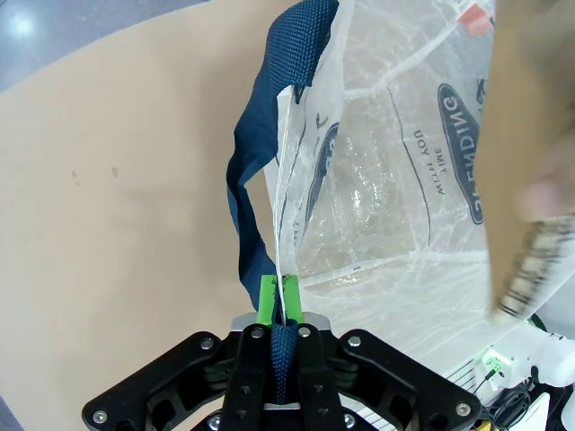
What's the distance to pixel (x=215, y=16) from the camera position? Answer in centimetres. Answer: 32.9
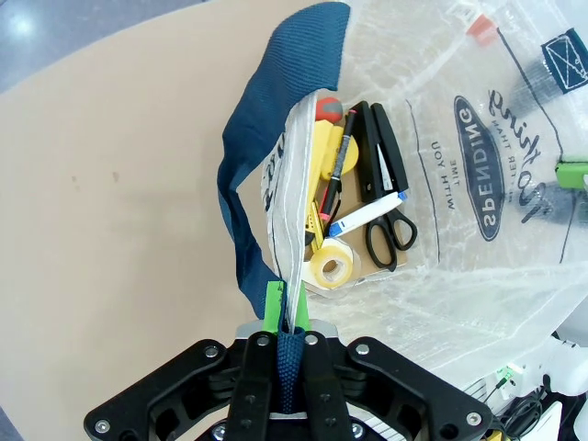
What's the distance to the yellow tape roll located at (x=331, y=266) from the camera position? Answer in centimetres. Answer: 28.2
